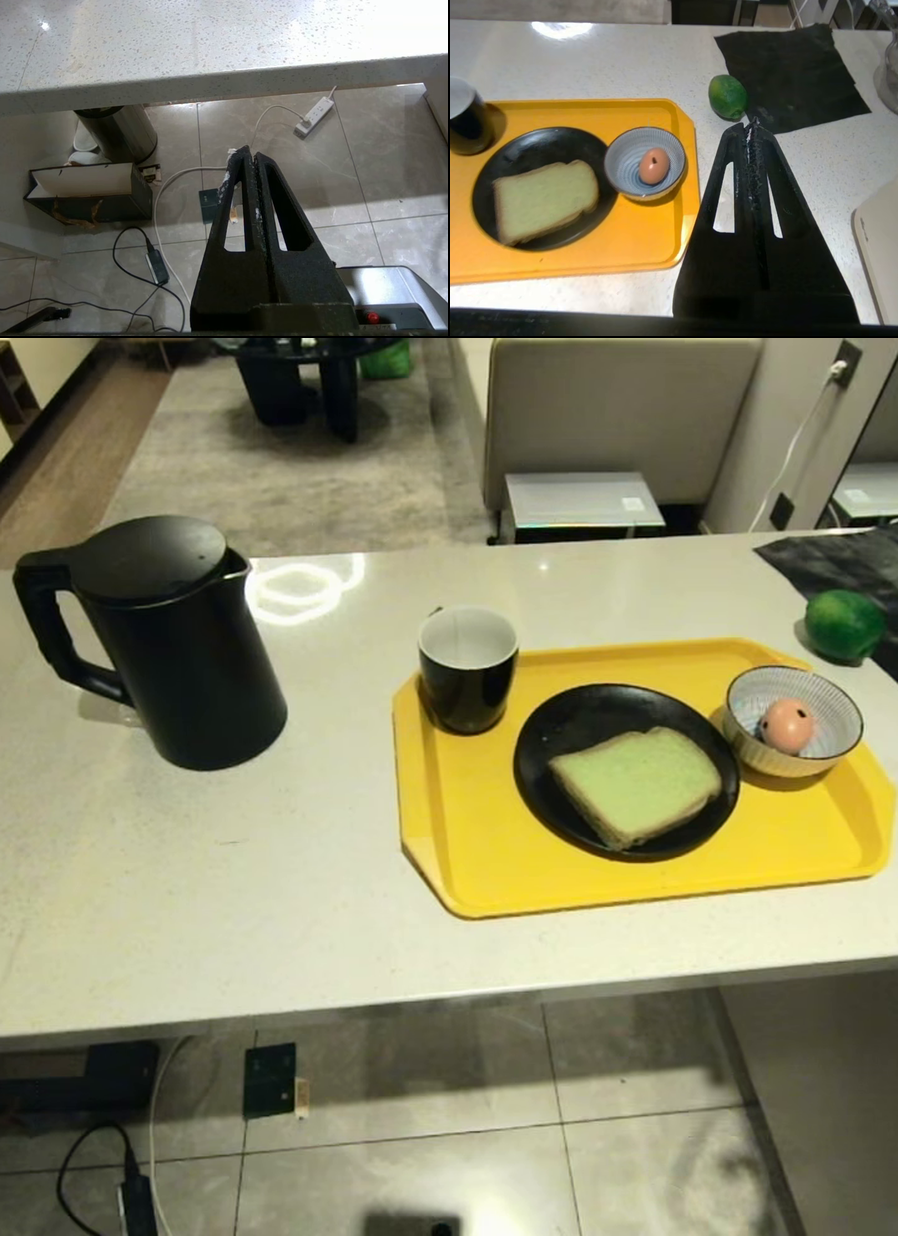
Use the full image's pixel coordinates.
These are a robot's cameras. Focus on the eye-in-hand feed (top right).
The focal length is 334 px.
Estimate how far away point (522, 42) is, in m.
0.663
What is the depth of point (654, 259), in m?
0.455
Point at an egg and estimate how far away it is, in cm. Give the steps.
Location: (654, 166)
Edge pixels: (645, 183), (662, 149)
Apparent size = √((662 - 645)² + (183 - 149)²) = 38 px
True size ≈ 5.5 cm
Distance from the camera = focal length · true size / apparent size = 334 · 5.5 / 38 = 48.3 cm
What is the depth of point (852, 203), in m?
0.531
